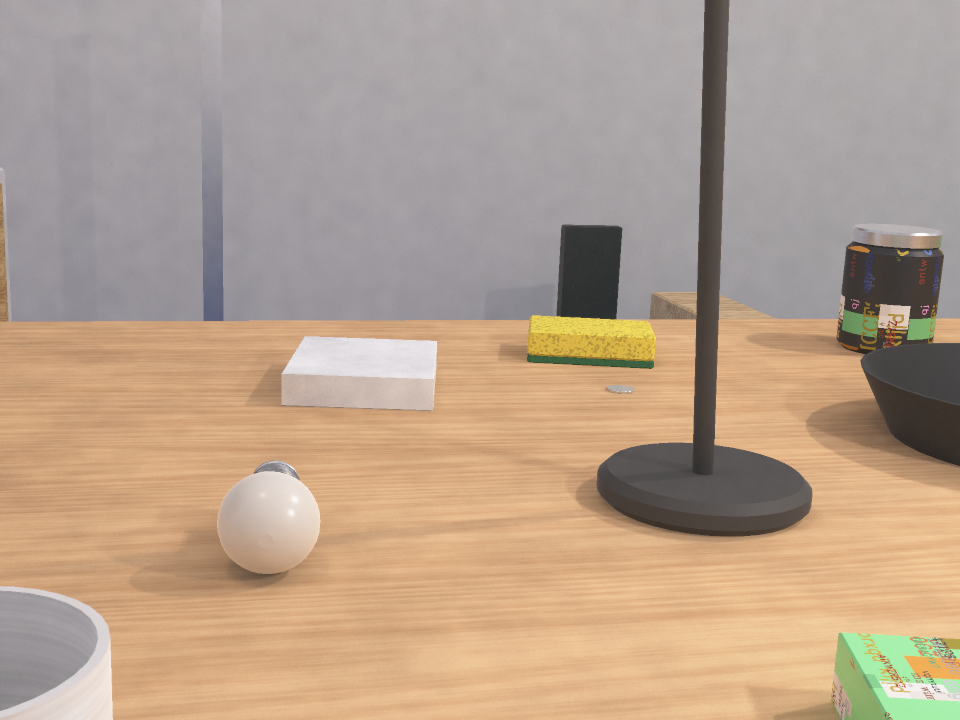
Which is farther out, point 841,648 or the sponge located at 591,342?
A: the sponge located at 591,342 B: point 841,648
A
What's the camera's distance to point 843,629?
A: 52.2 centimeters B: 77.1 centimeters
A
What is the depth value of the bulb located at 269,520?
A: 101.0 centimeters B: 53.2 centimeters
B
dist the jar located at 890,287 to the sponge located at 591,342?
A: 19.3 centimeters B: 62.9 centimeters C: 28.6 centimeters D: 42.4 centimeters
C
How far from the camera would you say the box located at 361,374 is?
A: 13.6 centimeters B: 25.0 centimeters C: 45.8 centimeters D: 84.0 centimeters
D
